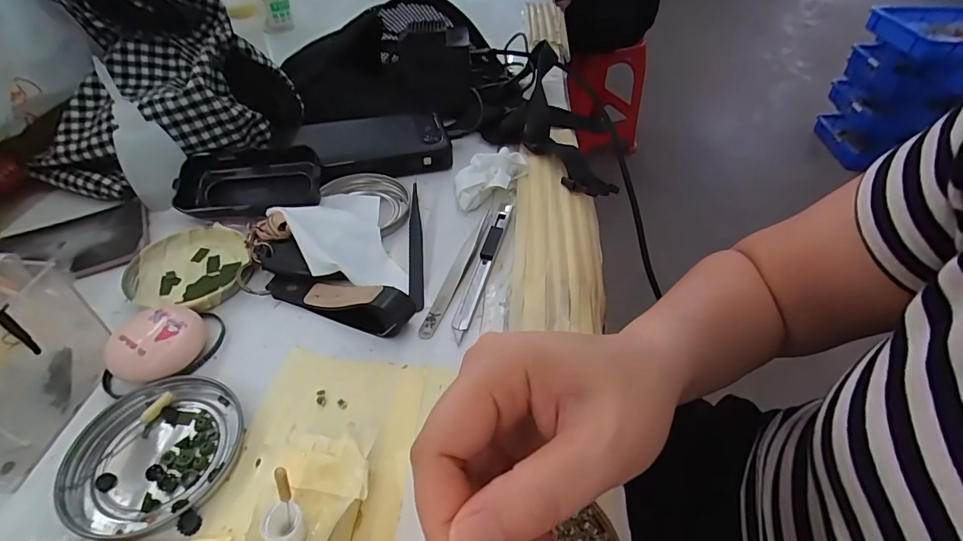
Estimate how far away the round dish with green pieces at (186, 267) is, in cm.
31.9
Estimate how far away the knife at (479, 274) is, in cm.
32.7
